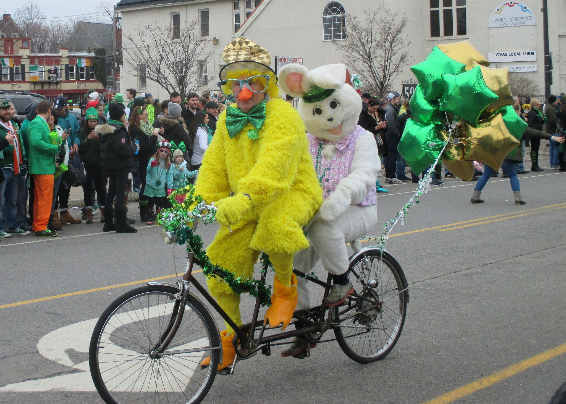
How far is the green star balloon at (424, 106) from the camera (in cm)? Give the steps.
Edges: (419, 83), (419, 123)
Physical span ≈ 28.3 cm
Span in the image = 123 - 83 = 40 px
Focal length ≈ 600 px
Distance = focal length * physical span / span in the image = 600 * 28.3 / 40 = 424.5 cm
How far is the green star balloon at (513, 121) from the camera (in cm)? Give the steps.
Edges: (499, 109), (522, 135)
Physical span ≈ 24.6 cm
Span in the image = sqrt((522 - 499)^2 + (135 - 109)^2) = 35 px
Distance = focal length * physical span / span in the image = 600 * 24.6 / 35 = 421.7 cm
